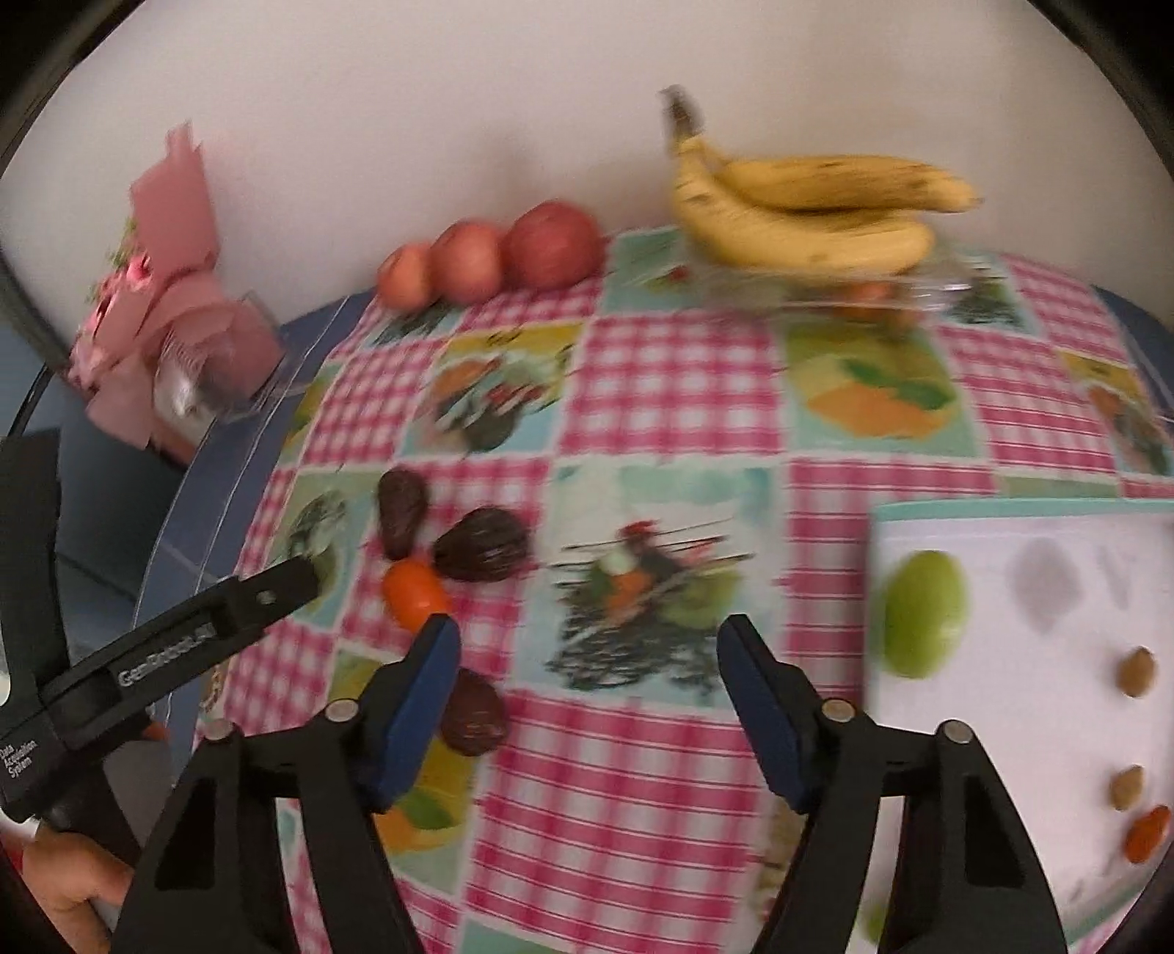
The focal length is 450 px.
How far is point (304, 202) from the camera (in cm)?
35.9
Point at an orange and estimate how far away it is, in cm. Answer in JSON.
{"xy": [414, 594], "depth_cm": 20.1}
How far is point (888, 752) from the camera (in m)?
0.060
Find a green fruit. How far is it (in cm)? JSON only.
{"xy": [924, 613], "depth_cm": 12.6}
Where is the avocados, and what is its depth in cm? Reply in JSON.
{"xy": [482, 544], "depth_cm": 20.7}
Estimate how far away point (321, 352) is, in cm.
42.6
